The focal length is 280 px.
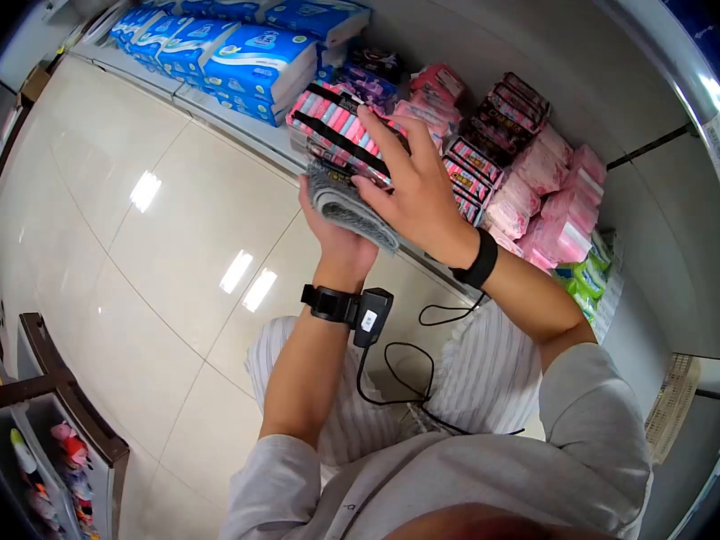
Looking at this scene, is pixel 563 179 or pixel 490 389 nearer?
pixel 490 389

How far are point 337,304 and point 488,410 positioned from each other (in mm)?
317

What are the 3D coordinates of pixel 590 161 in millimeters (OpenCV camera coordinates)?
(523, -248, 428)

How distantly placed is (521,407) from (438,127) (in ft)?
1.931

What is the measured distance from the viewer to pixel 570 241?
40.6 cm

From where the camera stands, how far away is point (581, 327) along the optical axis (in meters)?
0.267

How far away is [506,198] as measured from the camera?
533mm

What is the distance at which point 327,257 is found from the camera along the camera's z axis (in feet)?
1.033

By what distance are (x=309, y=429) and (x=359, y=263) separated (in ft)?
0.723

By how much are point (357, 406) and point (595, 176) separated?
0.678 meters

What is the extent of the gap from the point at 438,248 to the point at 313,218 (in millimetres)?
140

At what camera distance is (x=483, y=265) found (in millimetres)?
273

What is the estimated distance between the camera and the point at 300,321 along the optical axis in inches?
12.64

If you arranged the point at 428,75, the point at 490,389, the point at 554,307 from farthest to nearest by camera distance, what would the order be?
the point at 428,75, the point at 490,389, the point at 554,307

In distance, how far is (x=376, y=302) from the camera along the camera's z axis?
306 mm

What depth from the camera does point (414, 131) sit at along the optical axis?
240mm

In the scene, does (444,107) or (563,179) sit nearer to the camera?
(563,179)

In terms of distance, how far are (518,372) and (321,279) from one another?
33.3 cm

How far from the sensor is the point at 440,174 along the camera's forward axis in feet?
0.839

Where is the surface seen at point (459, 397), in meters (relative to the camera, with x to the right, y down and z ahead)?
(0.171, 0.223, 0.424)

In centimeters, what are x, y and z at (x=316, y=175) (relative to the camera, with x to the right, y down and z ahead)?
(-5.3, -11.4, 31.9)

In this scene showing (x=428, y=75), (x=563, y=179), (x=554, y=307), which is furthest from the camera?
(x=428, y=75)
